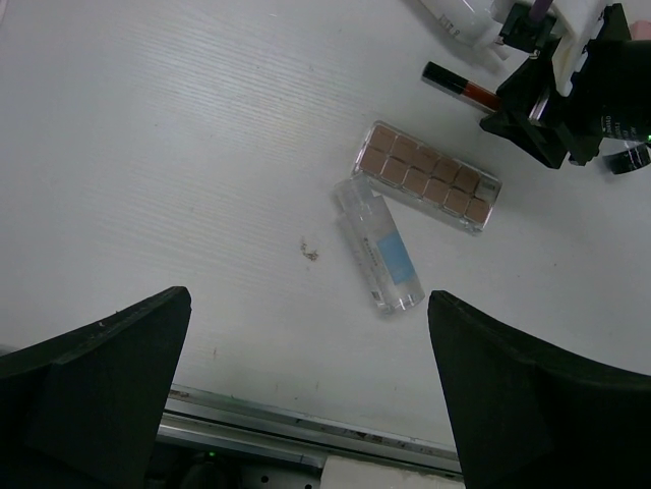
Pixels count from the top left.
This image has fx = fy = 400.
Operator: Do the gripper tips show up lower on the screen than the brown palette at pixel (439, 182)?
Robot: yes
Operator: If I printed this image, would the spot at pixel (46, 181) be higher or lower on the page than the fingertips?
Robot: higher
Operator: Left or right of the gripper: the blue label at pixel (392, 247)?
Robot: right
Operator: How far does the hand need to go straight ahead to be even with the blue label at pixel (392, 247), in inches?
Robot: 4.7 inches
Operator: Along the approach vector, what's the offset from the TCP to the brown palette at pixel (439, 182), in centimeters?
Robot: 18.3 centimeters
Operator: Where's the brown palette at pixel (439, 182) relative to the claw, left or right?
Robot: right
